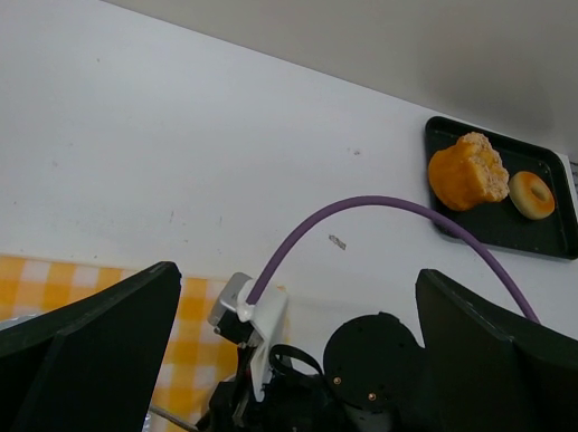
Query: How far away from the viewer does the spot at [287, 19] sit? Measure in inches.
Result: Its depth is about 26.5 in.
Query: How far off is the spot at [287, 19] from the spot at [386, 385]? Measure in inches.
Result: It's about 23.2 in.
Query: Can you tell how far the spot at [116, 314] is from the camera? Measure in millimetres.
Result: Maybe 104 mm.
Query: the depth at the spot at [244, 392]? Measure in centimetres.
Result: The spot at [244, 392] sits about 30.5 cm away.
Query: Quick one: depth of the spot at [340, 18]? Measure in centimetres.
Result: 66.2 cm or so.
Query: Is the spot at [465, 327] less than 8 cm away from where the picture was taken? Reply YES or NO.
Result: NO
